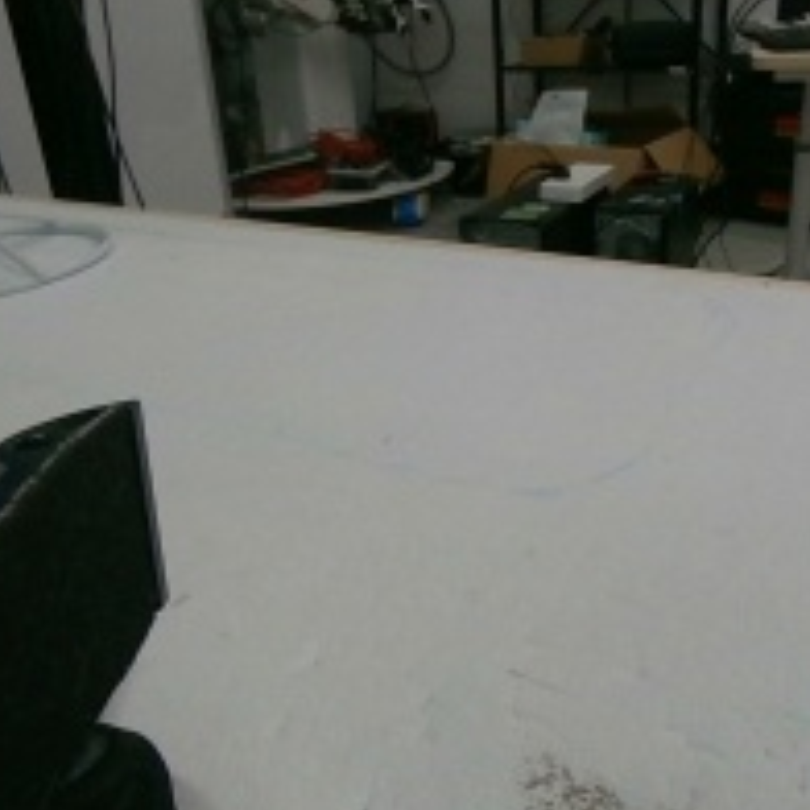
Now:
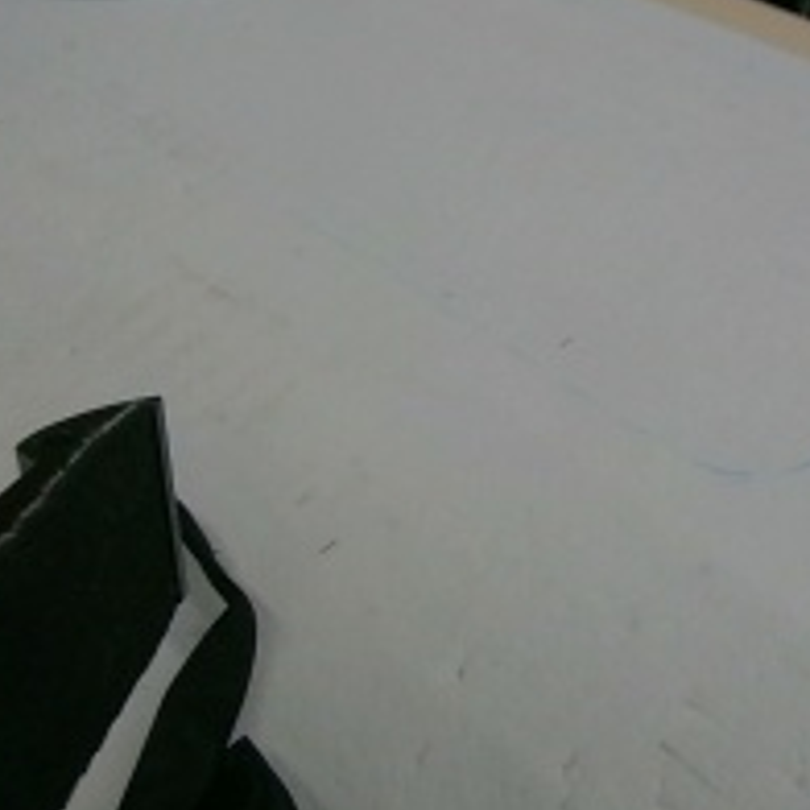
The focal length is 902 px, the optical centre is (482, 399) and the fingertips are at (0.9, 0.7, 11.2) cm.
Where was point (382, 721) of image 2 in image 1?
[242, 708]
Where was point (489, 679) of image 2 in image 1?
[343, 660]
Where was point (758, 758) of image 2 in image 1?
[600, 664]
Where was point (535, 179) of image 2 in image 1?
[349, 352]
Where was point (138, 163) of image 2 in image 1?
out of view
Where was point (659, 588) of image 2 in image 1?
[491, 572]
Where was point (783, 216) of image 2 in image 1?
[557, 343]
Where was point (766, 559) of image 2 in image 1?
[582, 538]
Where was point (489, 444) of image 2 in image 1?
[326, 510]
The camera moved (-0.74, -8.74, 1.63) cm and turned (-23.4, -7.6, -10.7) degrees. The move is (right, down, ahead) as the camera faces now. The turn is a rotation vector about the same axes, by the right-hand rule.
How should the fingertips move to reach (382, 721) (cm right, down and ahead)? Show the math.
Same point in image 1: (242, 708)
Lens distortion: small
Corrected for the turn = (242, 708) rotated by (23.4, 7.6, 10.7) degrees = (359, 292)
Disparity in y = 292 - 721 = -429 px
Pixels from centre = 292 - 399 = -107 px
Depth = (focal length * move down - pixels from centre * move ahead) / disparity = (902 * (-8.74) - (-107) * 1.63) / (-429) = (-7883.48 - (-174.41)) / (-429) = -7709.07 / (-429) = 18.0 cm
Right of the camera = (x - centre x) * depth / focal length = (382 - 482) * 18.0 / 902 = -2.0 cm
Down from the camera = (y - centre y) * depth / focal length = (721 - 399) * 18.0 / 902 = 6.4 cm
Offset = (right, down, depth) - fingertips = (-2.0, 6.4, 18.0) - (0.9, 0.7, 11.2) = (-2.9, 5.7, 6.8) cm
Would closing now pinch that exact spot? no
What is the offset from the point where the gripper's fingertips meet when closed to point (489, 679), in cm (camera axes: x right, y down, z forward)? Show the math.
Same point in image 1: (343, 660)
Lens distortion: small
Corrected for the turn = (343, 660) rotated by (23.4, 7.6, 10.7) degrees = (457, 267)
Disparity in y = 267 - 679 = -412 px
Pixels from centre = 267 - 399 = -132 px
Depth = (focal length * move down - pixels from centre * move ahead) / disparity = (902 * (-8.74) - (-132) * 1.63) / (-412) = (-7883.48 - (-215.16)) / (-412) = -7668.32 / (-412) = 18.6 cm
Right of the camera = (x - centre x) * depth / focal length = (489 - 482) * 18.6 / 902 = 0.1 cm
Down from the camera = (y - centre y) * depth / focal length = (679 - 399) * 18.6 / 902 = 5.8 cm
Offset = (right, down, depth) - fingertips = (0.1, 5.8, 18.6) - (0.9, 0.7, 11.2) = (-0.8, 5.1, 7.4) cm
Would closing now pinch that exact spot? no
